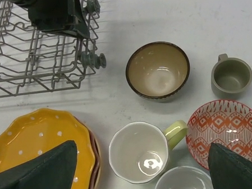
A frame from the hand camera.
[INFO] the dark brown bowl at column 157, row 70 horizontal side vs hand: right
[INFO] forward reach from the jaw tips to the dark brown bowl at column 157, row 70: 290 mm
